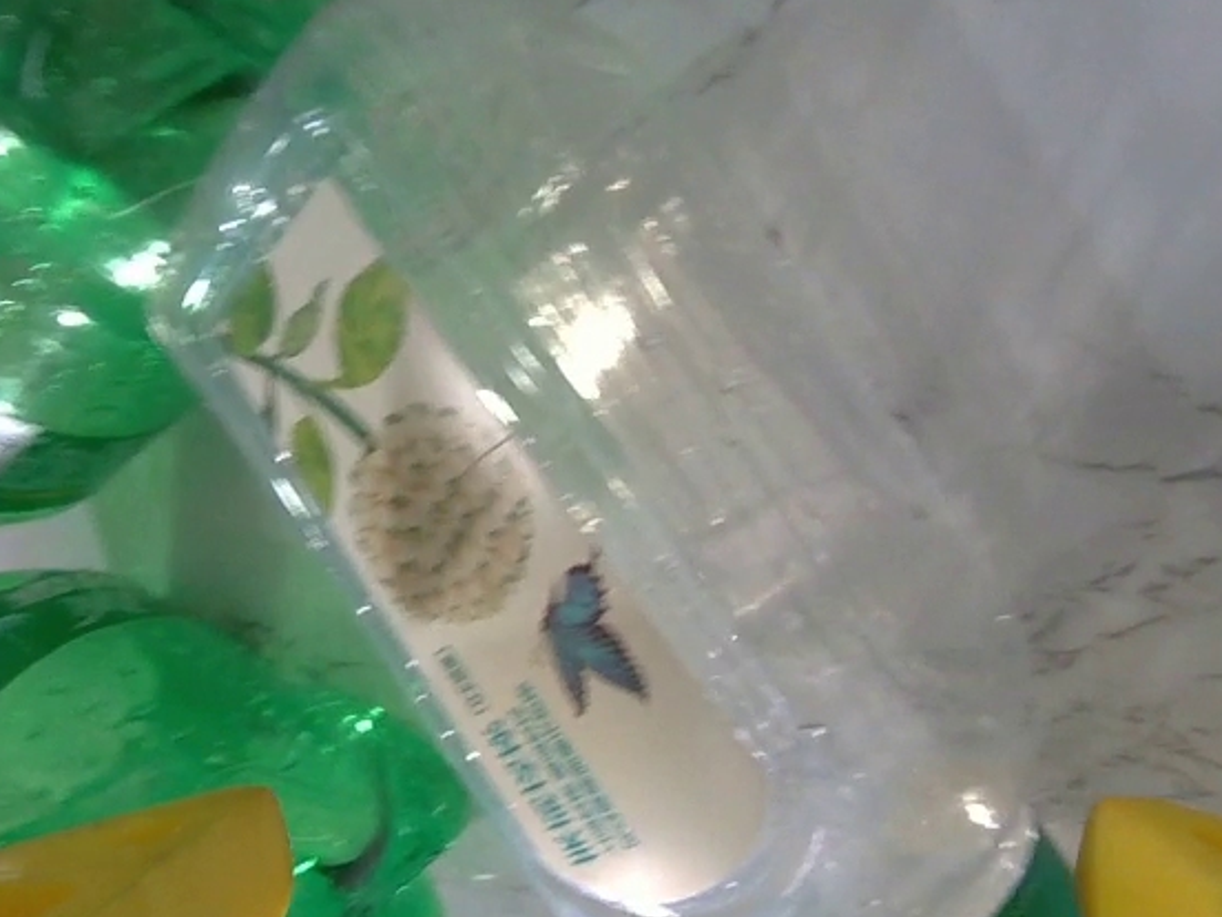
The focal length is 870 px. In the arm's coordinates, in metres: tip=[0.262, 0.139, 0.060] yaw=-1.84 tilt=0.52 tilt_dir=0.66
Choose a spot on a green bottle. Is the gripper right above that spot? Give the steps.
Green bottle: pixel (116, 705)
Going straight down, the gripper lands at: (684, 839)
Error right in the image ≈ -0.108 m
Error up in the image ≈ -0.005 m, after correcting for the viewing angle (in raw pixels, the point is above the landing spot)
Image right, in the arm's axes = (cos(yaw), sin(yaw)) = (cos(-1.84), sin(-1.84)) = (-0.266, -0.964)
Image up, in the arm's axes = (-sin(yaw), cos(yaw)) = (0.964, -0.266)
Move = error right × image right + error up × image up = -0.108 × (-0.266, -0.964) + (-0.005) × (0.964, -0.266) = (0.024, 0.105) m
Goal = tip + move = (0.262, 0.139) + (0.024, 0.105) = (0.286, 0.244) m
Distance to move = √(0.024² + 0.105²) = 0.108 m
Lined up (within 0.02 m)? 0.108 ≥ 0.02, so no
